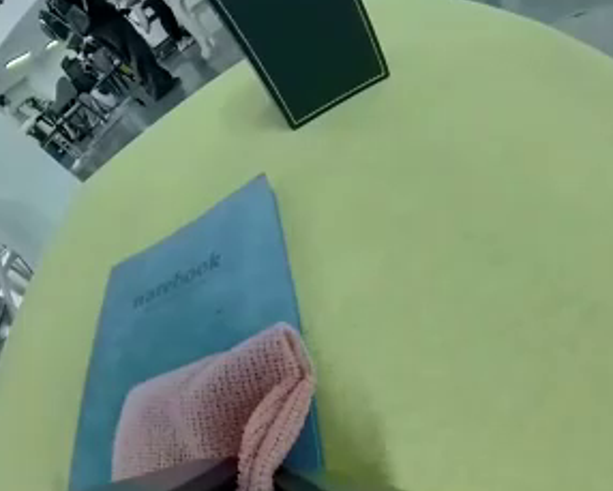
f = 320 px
Work out which of the surface at 24,67 and the pink knitted cloth at 206,408 is closer to the camera.
=> The pink knitted cloth at 206,408
Taking depth into account, what's the distance between the surface at 466,444 and the surface at 159,196?
=> 30.6 cm
